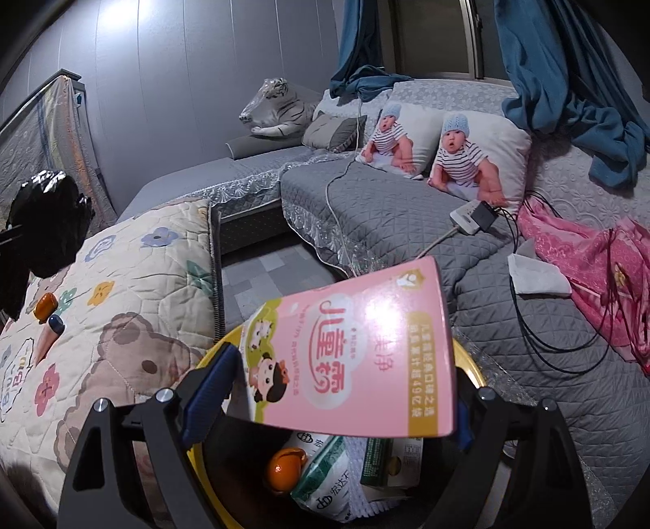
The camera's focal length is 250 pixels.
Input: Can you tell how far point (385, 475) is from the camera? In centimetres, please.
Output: Around 17.5 centimetres
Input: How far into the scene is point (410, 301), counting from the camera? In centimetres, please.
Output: Around 8.5 centimetres
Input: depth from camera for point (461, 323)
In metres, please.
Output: Around 0.473 metres
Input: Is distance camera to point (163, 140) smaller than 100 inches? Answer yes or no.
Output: Yes
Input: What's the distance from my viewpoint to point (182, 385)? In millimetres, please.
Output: Around 76 millimetres
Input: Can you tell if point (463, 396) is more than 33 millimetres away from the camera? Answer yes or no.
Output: Yes
